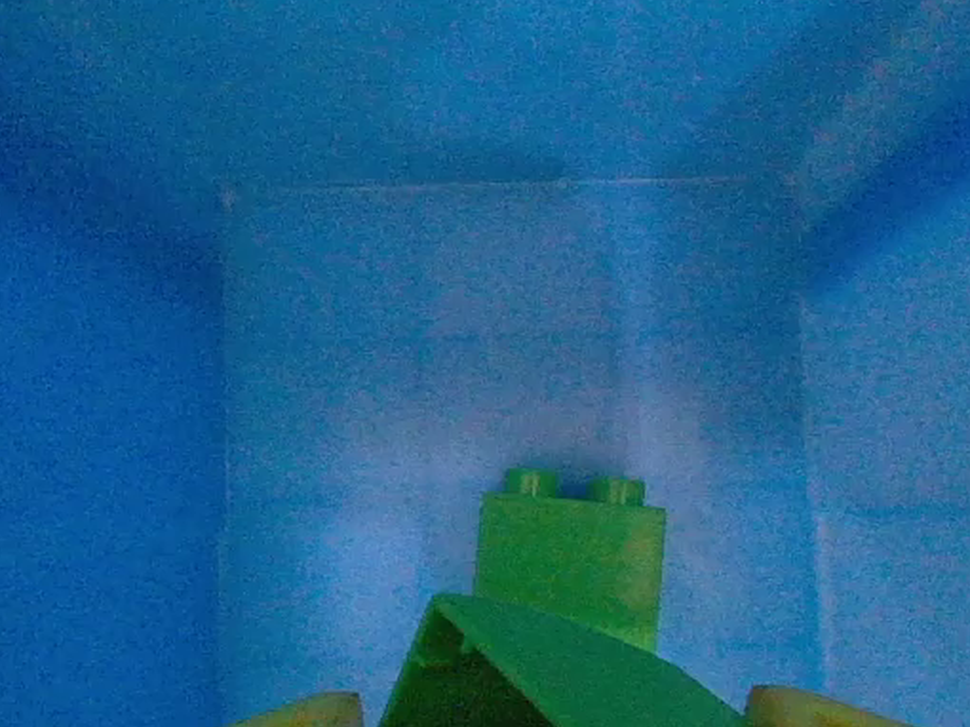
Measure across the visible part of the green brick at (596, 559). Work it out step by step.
Actual size ≈ 3.1 cm
Opposite edges: (477, 548), (661, 566)
Apparent size = √((661 − 477)² + (566 − 548)²) = 185 px
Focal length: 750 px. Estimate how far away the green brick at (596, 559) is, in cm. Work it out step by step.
Distance from the camera = focal length × actual size ÷ apparent size = 750 × 3.1 ÷ 185 = 12.6 cm
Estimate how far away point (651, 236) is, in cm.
16.1
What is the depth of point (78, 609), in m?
0.113
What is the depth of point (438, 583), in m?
0.157
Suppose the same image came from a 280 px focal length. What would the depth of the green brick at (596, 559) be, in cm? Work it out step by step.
Distance from the camera = focal length × actual size ÷ apparent size = 280 × 3.1 ÷ 185 = 4.7 cm
